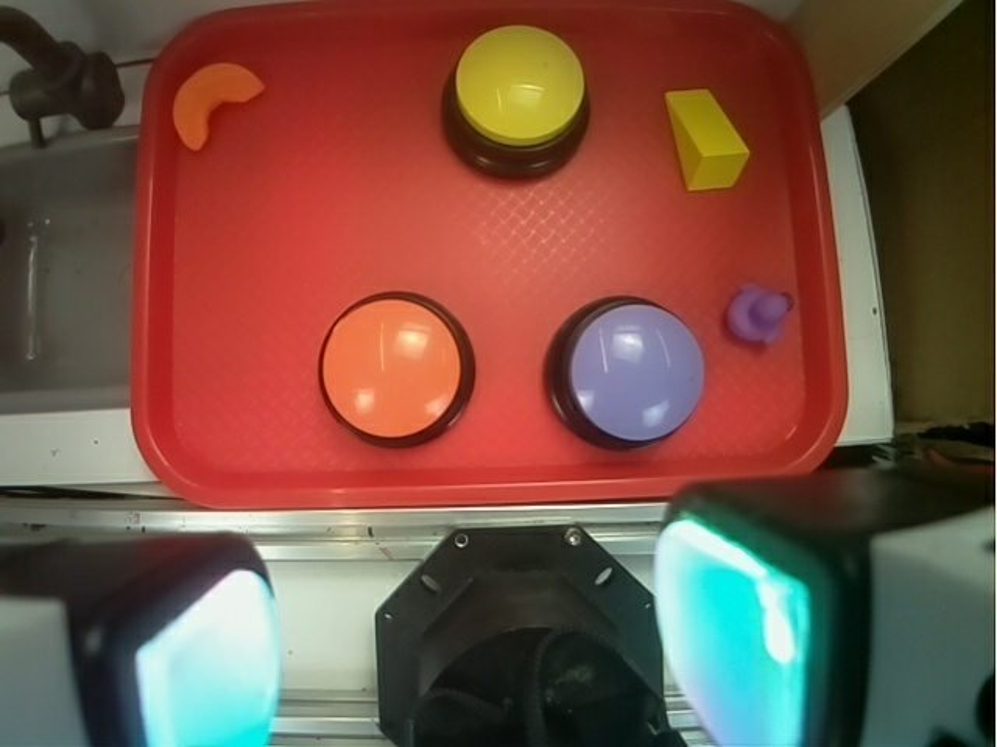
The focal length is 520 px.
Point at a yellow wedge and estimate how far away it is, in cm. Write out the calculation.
Pixel: (708, 139)
Edge pixels: (676, 145), (736, 131)
Size in the image = sqrt((736 - 676)^2 + (145 - 131)^2) = 62 px
Real size: about 3.5 cm
Depth = focal length * real size / size in the image = 520 * 3.5 / 62 = 29.4 cm
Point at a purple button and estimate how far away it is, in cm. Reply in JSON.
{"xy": [627, 374], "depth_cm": 26.5}
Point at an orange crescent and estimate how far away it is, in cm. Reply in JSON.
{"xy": [211, 101], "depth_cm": 30.7}
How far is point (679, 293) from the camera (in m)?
0.31
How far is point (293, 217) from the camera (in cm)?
30.8
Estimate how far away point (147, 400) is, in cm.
28.9
